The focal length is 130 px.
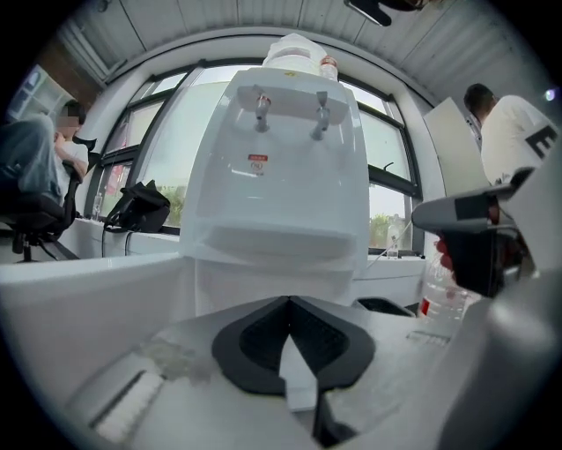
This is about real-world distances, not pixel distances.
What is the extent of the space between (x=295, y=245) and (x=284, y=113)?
0.257 meters

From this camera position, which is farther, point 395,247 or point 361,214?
point 395,247

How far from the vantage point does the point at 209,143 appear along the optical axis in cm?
18.2

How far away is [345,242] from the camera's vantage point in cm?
18.3

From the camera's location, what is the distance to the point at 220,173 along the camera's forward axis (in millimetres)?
191

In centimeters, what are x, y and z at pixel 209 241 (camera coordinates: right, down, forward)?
(-9.9, 2.2, 17.1)

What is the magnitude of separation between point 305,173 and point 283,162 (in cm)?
4.1

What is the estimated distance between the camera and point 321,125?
7.26 inches

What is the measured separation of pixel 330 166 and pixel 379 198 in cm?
103.8

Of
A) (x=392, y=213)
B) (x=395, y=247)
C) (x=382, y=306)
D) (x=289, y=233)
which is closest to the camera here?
(x=289, y=233)

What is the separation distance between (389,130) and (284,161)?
64.47 inches

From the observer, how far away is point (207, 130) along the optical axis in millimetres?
183

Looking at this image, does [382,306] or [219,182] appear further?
[382,306]

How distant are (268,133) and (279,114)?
0.191 ft

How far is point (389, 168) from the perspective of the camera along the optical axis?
36.67 inches

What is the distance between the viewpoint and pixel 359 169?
19.8 cm

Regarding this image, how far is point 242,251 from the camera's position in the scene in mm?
178

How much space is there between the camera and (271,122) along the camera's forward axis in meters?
0.222

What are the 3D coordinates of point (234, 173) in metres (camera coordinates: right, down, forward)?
(-0.074, -0.082, 0.199)

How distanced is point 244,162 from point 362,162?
203 mm

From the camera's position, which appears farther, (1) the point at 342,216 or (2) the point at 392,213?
(2) the point at 392,213

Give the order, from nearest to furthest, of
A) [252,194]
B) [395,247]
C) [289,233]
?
[289,233] → [252,194] → [395,247]

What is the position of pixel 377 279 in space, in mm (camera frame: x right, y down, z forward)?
(461, 259, 527)
